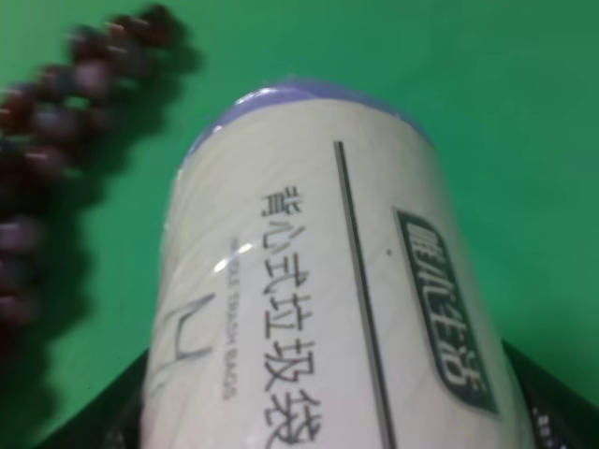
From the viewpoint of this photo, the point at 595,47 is ten inches away.
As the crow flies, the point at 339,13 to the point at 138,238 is six inches.
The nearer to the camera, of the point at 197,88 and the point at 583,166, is the point at 583,166.
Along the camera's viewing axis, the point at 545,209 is nine inches out.
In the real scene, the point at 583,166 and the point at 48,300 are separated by ten inches, point to point.
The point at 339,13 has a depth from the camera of eleven inches.
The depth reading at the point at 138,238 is ten inches.
